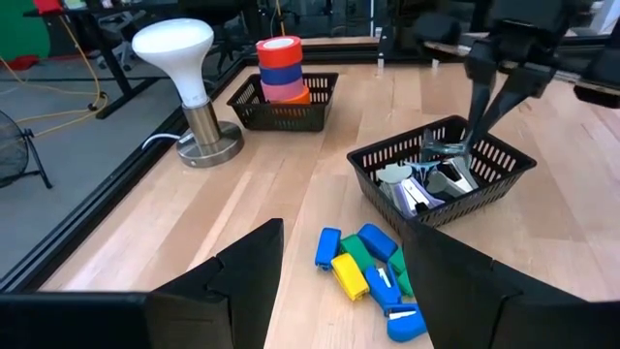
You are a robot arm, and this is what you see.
A point one quarter of the way from the tape located at [278, 49] toward the lamp located at [170, 44] lies on which side of the tape located at [278, 49], right or left?
Answer:
left
Taking error as where the robot ended minus where it should be, in image x increasing rightward: if it should be at the tape located at [278, 49] but ended at the lamp located at [170, 44], is the error negative or positive?
Answer:
negative
